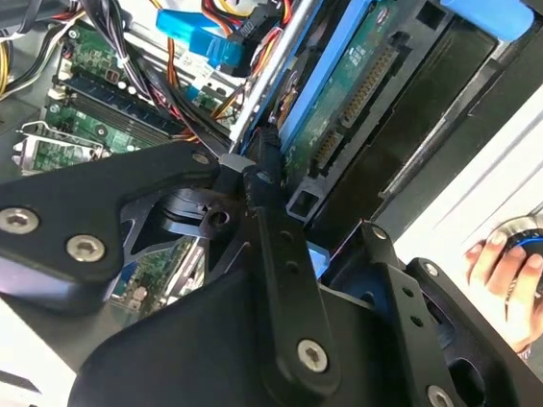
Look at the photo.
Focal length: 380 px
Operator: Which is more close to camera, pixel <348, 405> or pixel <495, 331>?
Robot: pixel <348, 405>
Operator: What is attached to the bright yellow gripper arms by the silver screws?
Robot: The gripper arms are black, not bright yellow.
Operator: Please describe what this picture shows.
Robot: A black robotic gripper reaches into an open computer chassis containing green circuit boards, cables and blue plastic parts, while a person's hand grips a round object at the right.
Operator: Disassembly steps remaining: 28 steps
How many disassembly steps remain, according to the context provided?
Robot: 28 steps
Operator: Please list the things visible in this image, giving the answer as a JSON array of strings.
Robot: ["black robotic gripper", "green circuit boards", "bundled cables", "blue plastic parts", "metal computer chassis", "human hand", "white surface"]
